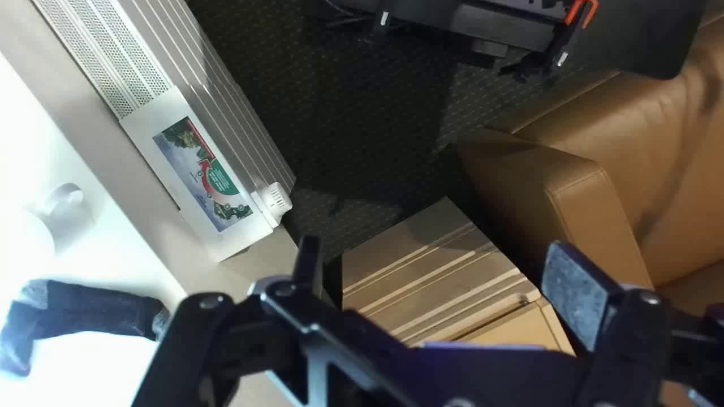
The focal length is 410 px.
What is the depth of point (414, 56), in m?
1.300
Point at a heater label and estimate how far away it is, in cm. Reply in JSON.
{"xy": [184, 148], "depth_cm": 73.9}
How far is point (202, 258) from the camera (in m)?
0.754
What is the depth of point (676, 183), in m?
0.999
